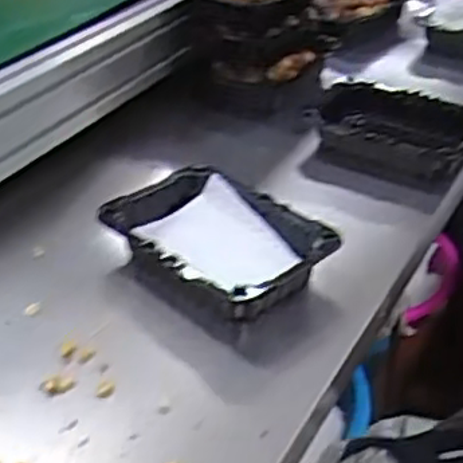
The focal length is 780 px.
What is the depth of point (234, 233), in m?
0.641
